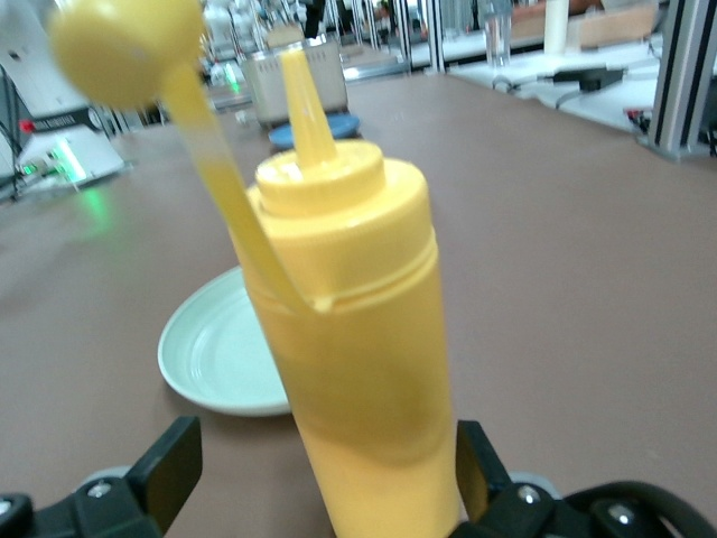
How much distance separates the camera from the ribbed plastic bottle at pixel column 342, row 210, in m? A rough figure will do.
0.11

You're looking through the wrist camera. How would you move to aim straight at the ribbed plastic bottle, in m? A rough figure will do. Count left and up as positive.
[-0.01, 0.08]

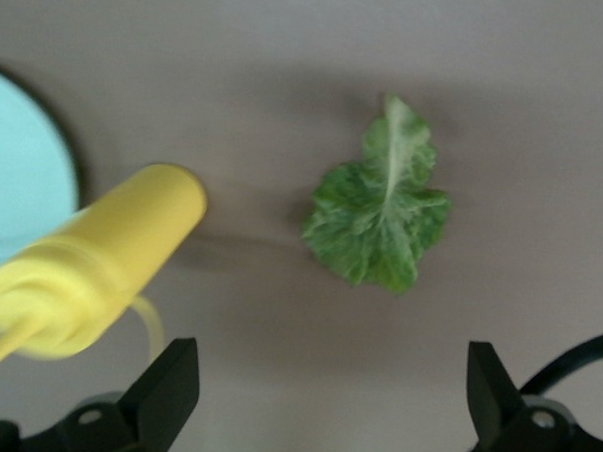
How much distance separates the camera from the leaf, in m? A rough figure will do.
0.38

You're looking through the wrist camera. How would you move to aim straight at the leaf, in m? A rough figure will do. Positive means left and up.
[-0.02, 0.00]

